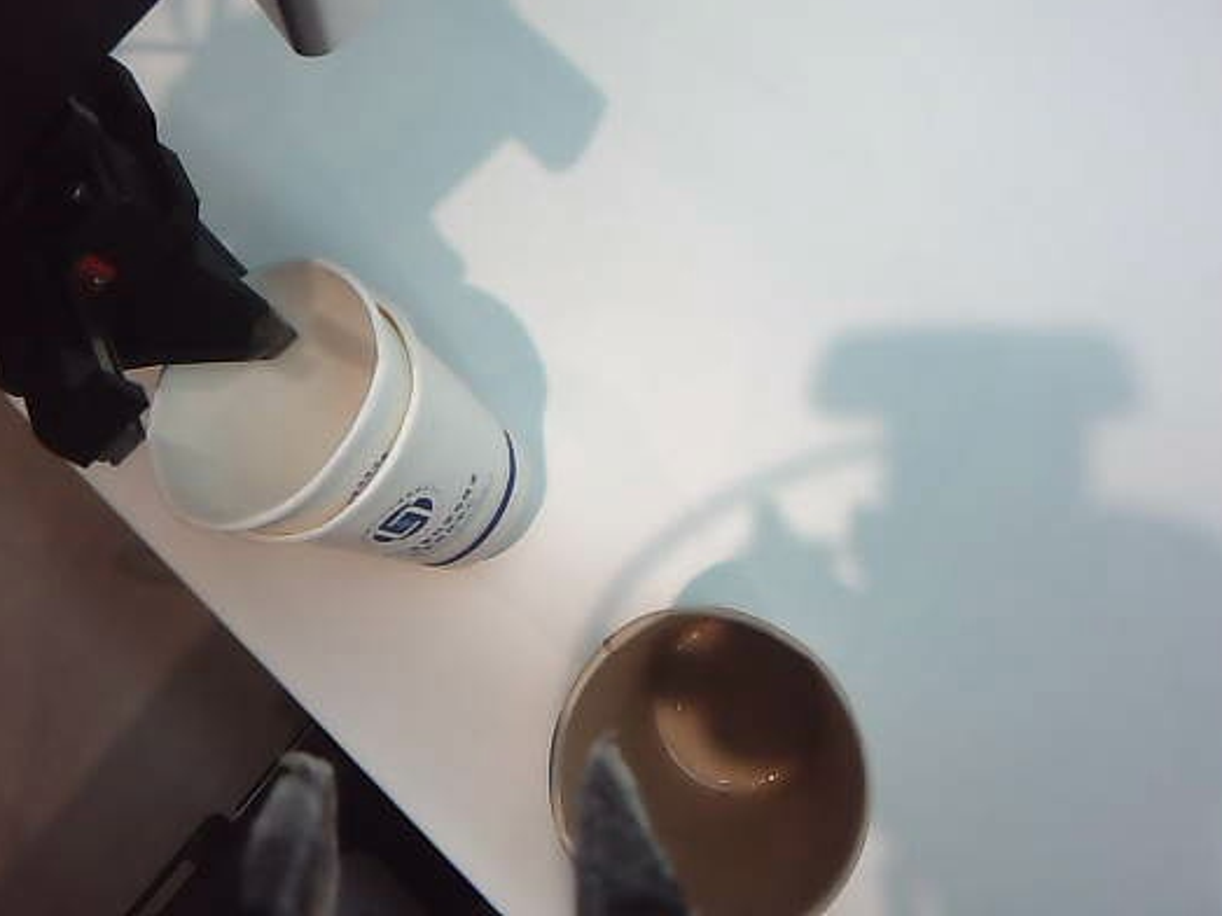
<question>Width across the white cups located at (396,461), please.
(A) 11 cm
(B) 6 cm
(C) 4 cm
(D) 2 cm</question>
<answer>B</answer>
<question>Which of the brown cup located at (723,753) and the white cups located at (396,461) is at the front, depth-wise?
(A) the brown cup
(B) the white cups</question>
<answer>B</answer>
